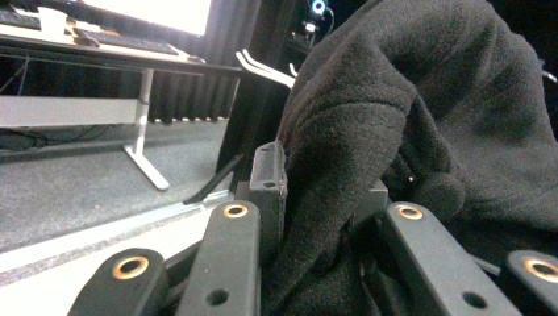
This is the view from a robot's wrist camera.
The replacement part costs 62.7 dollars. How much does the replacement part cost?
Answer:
62.7 dollars
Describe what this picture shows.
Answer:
A dark gripper holds a piece of dark fabric above a white surface, with a desk and grey carpet in the background.
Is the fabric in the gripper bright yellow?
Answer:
No, the fabric is dark grey or black.
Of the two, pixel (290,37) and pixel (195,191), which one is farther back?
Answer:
pixel (195,191)
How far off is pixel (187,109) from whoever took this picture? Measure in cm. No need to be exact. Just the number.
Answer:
239
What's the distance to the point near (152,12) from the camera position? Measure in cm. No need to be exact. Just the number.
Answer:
141
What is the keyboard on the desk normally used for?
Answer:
It is normally used for typing text and commands into a computer.
